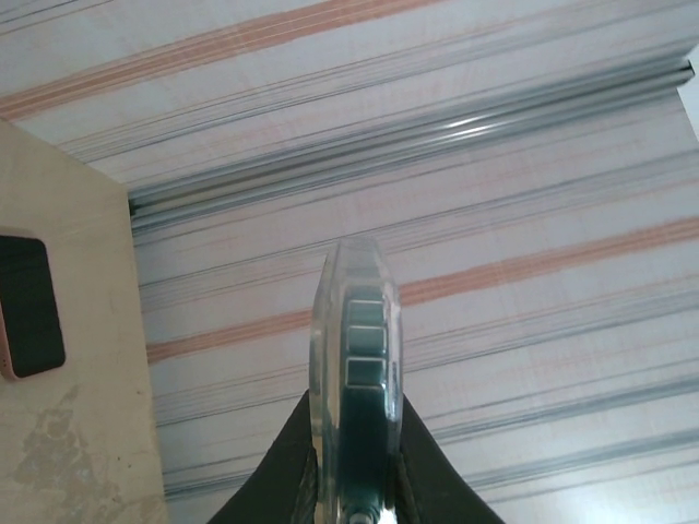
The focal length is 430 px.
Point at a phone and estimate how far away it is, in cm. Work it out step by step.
Location: (33, 349)
Edge pixels: (32, 238), (32, 374)
Apparent size = 374 − 238 = 136 px
Real size ≈ 14.8 cm
Distance from the camera = focal length × real size / apparent size = 430 × 14.8 / 136 = 46.8 cm
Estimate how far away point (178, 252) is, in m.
0.747
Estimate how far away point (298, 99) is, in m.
0.575
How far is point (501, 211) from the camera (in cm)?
70.3
